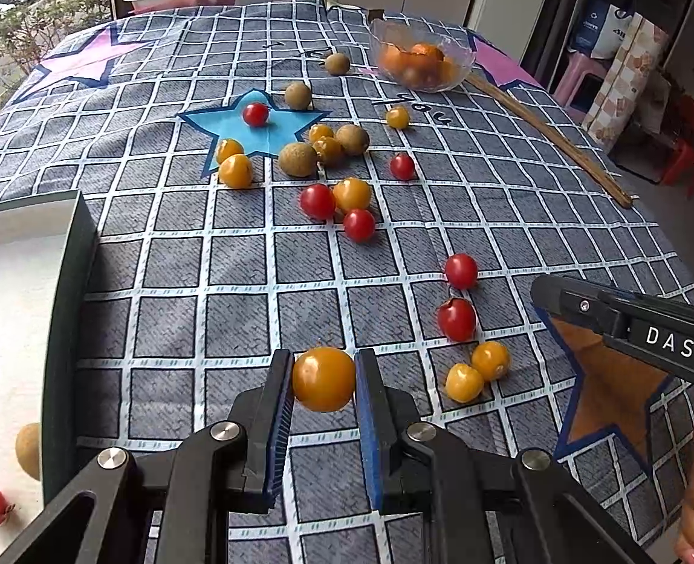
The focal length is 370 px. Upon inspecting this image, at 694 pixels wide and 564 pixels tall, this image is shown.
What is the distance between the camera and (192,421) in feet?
0.519

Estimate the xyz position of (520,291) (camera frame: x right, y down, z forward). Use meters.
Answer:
(0.118, 0.007, 0.235)

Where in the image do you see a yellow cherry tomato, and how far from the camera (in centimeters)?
(323, 378), 10.8 centimeters

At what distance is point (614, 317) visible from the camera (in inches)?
4.47

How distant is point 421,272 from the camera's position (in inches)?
8.97

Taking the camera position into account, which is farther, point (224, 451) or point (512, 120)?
point (512, 120)

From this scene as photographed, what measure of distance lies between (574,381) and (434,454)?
0.186 m

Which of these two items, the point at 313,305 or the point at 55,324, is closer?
the point at 55,324

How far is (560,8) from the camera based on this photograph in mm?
1100

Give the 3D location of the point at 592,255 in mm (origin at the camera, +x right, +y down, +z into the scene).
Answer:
(213, -20, 271)

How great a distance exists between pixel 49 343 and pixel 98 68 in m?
0.399

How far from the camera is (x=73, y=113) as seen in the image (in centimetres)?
26.9

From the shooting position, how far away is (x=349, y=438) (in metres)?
0.168

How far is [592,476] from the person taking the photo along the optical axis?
16.5cm

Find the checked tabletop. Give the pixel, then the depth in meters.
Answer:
(213, 275), 0.204 meters

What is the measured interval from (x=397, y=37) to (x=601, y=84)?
5.337 feet

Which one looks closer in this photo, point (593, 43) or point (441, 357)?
point (441, 357)

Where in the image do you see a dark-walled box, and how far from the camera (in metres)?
(64, 311), 0.151 metres

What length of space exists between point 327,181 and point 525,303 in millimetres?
163

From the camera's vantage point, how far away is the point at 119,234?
20.8 centimetres
